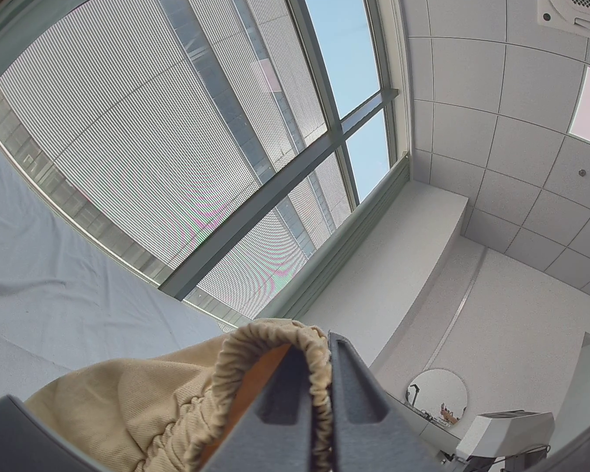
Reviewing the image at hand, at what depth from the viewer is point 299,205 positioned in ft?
5.65

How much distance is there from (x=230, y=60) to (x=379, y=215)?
6.750 feet

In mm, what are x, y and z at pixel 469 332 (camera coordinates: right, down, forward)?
(1912, 1128, 1999)

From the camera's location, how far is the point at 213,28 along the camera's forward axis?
2.778ft

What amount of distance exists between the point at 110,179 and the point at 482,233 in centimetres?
355.6

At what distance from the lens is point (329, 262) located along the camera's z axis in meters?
2.04

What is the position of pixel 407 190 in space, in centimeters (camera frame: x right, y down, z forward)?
(139.8, -56.4, 257.2)

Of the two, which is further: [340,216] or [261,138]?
[340,216]

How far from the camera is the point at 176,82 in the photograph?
2.895ft

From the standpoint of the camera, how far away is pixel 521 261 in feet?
6.79

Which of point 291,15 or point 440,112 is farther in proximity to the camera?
point 440,112

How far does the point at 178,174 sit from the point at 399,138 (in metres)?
2.32

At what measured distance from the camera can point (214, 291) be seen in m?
1.47

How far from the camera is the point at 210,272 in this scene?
1.38 m

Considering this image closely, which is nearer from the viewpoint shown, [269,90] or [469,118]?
[269,90]

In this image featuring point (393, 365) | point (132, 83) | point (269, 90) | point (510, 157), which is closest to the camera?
point (132, 83)

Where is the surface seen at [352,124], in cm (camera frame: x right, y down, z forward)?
(47.0, -93.0, 170.2)

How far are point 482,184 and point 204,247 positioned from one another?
266.1 centimetres

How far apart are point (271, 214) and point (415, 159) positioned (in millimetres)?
1942

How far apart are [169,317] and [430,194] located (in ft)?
9.14

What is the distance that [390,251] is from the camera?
86.14 inches

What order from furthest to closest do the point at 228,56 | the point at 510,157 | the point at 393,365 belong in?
the point at 393,365 > the point at 510,157 > the point at 228,56

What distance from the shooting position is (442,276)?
2.48 meters
